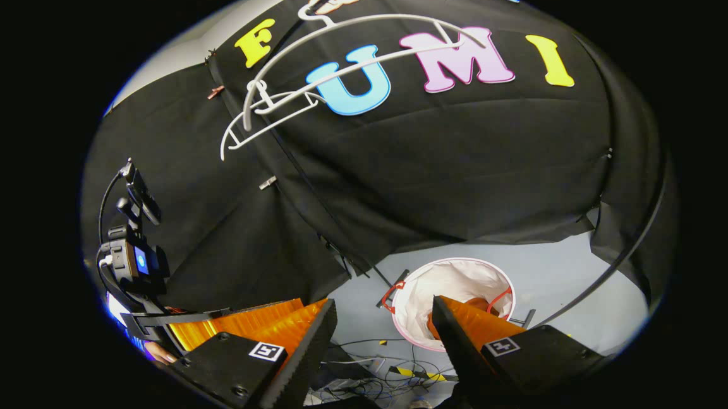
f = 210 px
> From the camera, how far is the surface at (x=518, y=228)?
38.1 inches
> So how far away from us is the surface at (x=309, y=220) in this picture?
46.1 inches
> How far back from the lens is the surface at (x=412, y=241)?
55.7 inches
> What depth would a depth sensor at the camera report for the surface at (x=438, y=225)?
45.2 inches
